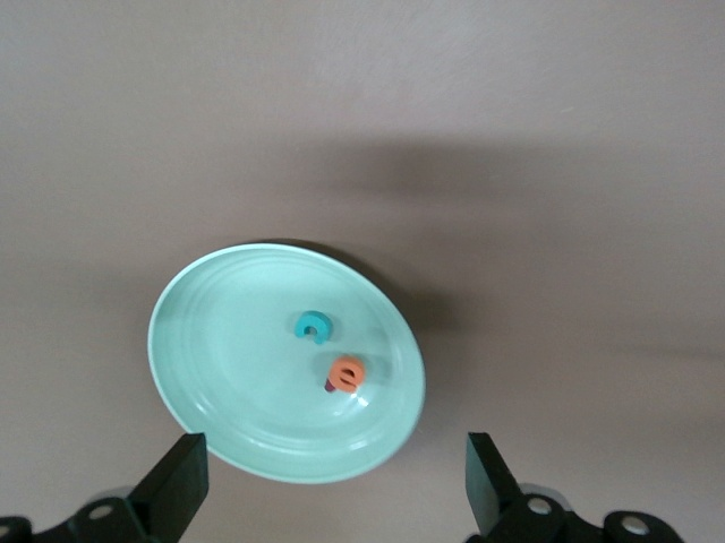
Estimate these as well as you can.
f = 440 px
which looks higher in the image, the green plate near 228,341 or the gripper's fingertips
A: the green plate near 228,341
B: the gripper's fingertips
A

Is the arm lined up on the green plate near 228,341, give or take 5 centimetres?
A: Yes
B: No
B

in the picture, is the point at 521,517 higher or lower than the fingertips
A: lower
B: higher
A

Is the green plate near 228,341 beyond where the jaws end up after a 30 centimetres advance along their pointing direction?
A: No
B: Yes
A

